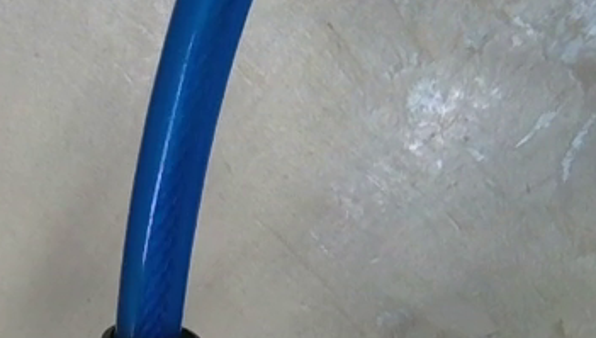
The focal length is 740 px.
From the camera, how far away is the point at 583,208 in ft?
0.763

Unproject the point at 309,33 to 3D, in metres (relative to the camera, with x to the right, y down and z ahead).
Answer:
(0.002, -0.037, 0.213)

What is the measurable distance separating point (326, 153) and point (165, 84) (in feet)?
0.379

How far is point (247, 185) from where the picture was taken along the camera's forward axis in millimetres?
246

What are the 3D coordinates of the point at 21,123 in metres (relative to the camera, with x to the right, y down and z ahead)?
(-0.095, -0.016, 0.245)

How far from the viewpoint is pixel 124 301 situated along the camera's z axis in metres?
0.127

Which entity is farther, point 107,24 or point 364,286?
point 364,286

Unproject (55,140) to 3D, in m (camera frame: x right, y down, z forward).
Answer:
(-0.084, -0.010, 0.247)

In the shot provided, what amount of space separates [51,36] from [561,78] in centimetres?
14.5

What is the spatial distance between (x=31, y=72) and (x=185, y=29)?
13.0 cm

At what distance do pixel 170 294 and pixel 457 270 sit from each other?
0.478 ft

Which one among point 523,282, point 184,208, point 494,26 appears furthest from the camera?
point 523,282

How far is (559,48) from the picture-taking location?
0.207 meters

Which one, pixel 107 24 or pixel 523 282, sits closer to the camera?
pixel 107 24

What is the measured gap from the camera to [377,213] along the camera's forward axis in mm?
244

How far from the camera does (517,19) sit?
0.204 metres

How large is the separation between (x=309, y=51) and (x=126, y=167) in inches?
2.99

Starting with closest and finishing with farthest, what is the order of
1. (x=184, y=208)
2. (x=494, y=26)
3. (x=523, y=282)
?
(x=184, y=208)
(x=494, y=26)
(x=523, y=282)

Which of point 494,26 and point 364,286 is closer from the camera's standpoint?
point 494,26

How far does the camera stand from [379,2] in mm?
206

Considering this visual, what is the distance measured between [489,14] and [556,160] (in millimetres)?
48

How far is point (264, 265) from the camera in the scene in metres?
0.264

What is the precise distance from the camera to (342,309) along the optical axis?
0.271 m
